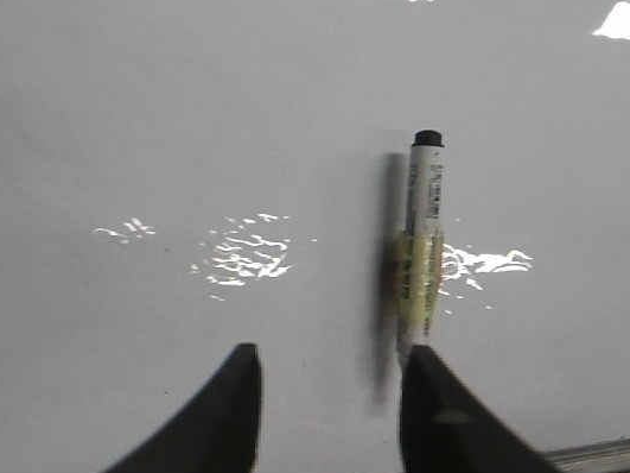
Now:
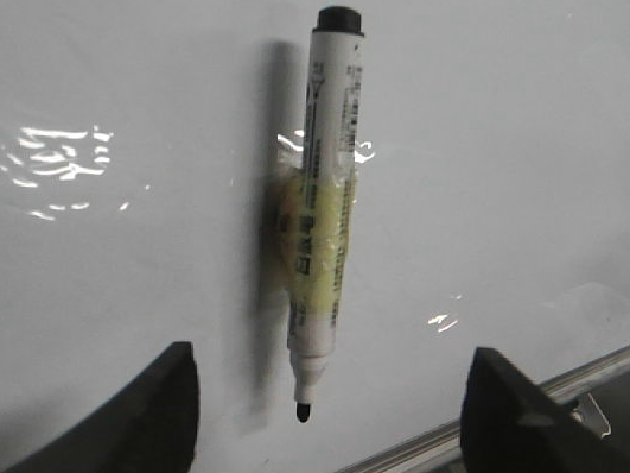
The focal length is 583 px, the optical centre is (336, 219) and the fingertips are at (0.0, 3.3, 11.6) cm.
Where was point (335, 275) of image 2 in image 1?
[426, 299]
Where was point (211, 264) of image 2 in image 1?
[347, 293]
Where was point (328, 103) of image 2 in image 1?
[419, 188]
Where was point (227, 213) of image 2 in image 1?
[357, 262]
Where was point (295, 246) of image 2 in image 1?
[400, 280]
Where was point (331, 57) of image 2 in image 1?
[421, 160]
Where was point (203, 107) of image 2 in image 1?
[344, 195]
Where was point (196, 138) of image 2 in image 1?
[339, 213]
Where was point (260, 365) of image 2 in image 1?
[380, 367]
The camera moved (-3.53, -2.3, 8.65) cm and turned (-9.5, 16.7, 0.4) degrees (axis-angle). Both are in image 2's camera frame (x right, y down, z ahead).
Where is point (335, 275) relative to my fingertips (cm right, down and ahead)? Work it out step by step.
Same point in image 1: (426, 299)
Lens distortion: small
With the camera's turn undone = (426, 299) rotated by (9.5, -16.7, -0.4) degrees = (255, 201)
Parallax in x = 255 - 335 = -80 px
Pixels from centre = 255 - 336 = -81 px
Depth = (focal length * move right - pixels from centre * move ahead) / parallax = (583 * (-3.53) - (-81) * 8.65) / (-80) = (-2057.99 - (-700.65)) / (-80) = -1357.34 / (-80) = 17.0 cm
Right of the camera = (x - centre x) * depth / focal length = (335 - 336) * 17.0 / 583 = 0.0 cm
Down from the camera = (y - centre y) * depth / focal length = (275 - 219) * 17.0 / 583 = 1.6 cm
Offset = (right, down, depth) - fingertips = (0.0, 1.6, 17.0) - (0.0, 3.3, 11.6) = (0.0, -1.7, 5.4) cm
Between the fingers? no
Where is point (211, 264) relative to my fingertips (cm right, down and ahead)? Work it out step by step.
Same point in image 1: (347, 293)
Lens distortion: small
With the camera's turn undone = (347, 293) rotated by (9.5, -16.7, -0.4) degrees = (173, 197)
Parallax in y = 197 - 264 = -67 px
Pixels from centre = 197 - 219 = -22 px
Depth = (focal length * move down - pixels from centre * move ahead) / parallax = (583 * (-2.3) - (-22) * 8.65) / (-67) = (-1340.9 - (-190.3)) / (-67) = -1150.6 / (-67) = 17.2 cm
Right of the camera = (x - centre x) * depth / focal length = (211 - 336) * 17.2 / 583 = -3.7 cm
Down from the camera = (y - centre y) * depth / focal length = (264 - 219) * 17.2 / 583 = 1.3 cm
Offset = (right, down, depth) - fingertips = (-3.7, 1.3, 17.2) - (0.0, 3.3, 11.6) = (-3.7, -2.0, 5.6) cm
Between the fingers? no
